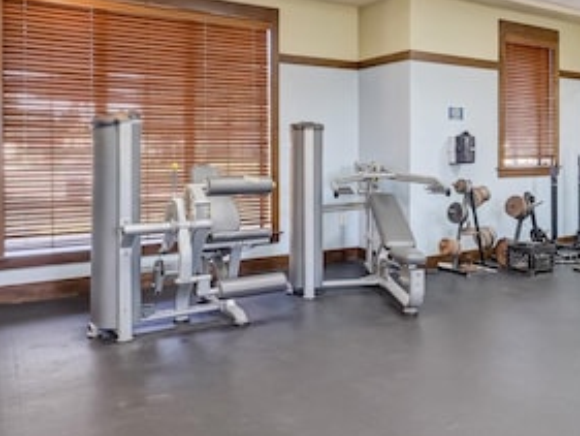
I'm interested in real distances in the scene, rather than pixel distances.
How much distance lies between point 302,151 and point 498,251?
2815 mm

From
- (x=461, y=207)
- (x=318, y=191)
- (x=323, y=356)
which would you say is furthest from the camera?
(x=461, y=207)

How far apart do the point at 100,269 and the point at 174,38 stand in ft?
8.60

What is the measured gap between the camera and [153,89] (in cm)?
574

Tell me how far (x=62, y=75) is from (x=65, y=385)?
299 cm

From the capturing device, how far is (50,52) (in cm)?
531

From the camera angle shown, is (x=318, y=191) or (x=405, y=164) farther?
(x=405, y=164)

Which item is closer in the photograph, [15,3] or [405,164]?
[15,3]

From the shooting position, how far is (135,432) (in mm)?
2899

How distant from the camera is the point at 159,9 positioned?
18.6 ft

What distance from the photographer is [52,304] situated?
5.29 meters

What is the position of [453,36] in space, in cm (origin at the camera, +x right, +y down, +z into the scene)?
(187, -207, 625)

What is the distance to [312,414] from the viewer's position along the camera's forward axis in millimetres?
2981

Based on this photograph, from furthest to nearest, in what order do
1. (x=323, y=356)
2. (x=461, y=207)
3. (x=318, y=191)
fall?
1. (x=461, y=207)
2. (x=318, y=191)
3. (x=323, y=356)

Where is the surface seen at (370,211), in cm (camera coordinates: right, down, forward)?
(78, -8, 540)

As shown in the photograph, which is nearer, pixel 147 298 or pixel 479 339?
pixel 479 339

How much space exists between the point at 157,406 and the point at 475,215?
4082 millimetres

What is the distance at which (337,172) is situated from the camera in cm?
670

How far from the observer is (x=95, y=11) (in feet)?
17.9

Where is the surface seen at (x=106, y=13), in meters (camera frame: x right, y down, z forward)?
(-1.68, -1.93, 5.49)

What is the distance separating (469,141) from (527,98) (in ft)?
4.75

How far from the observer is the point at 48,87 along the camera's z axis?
533 centimetres

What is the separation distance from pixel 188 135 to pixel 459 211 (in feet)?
9.56
